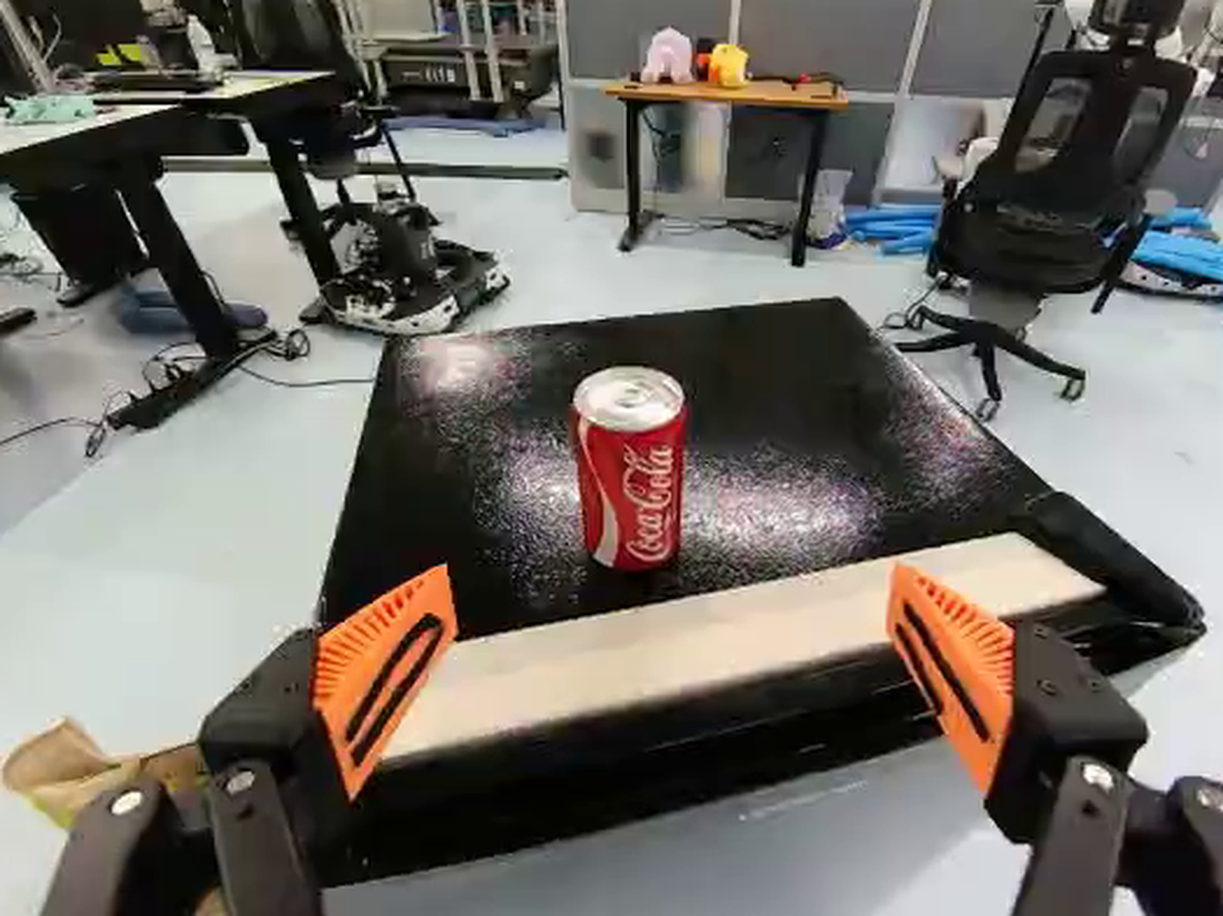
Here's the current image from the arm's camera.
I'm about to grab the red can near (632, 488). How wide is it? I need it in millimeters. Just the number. 53
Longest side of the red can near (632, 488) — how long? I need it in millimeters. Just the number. 113
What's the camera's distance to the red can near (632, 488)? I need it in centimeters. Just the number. 27.7
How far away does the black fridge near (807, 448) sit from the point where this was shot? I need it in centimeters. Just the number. 41.0
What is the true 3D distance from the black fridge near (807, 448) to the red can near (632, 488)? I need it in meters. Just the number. 0.181
